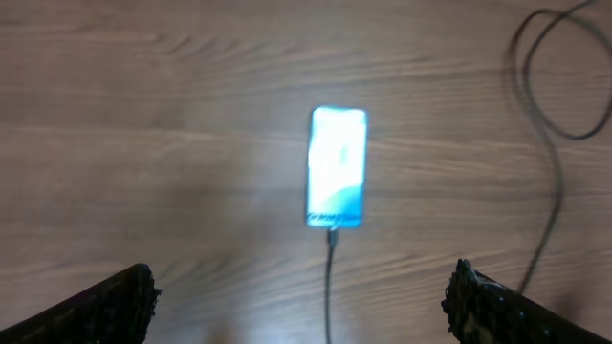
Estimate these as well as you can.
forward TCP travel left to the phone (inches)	12.0
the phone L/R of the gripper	right
